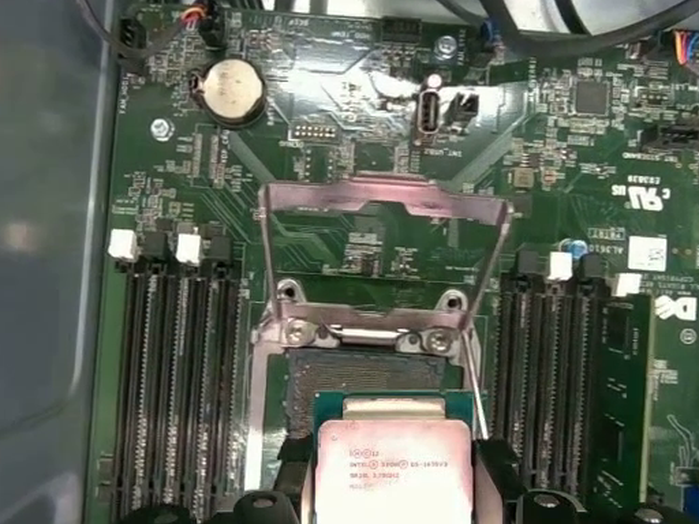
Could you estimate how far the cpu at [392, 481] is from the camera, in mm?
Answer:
Approximately 145 mm.
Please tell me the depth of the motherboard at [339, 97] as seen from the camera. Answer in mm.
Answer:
Roughly 185 mm.
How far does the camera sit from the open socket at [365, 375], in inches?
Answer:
Roughly 7.1 in from the viewpoint.
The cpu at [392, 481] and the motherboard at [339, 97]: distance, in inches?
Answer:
roughly 4.9 in
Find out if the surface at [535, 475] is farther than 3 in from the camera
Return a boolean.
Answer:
true
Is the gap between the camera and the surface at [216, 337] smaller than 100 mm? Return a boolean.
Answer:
false
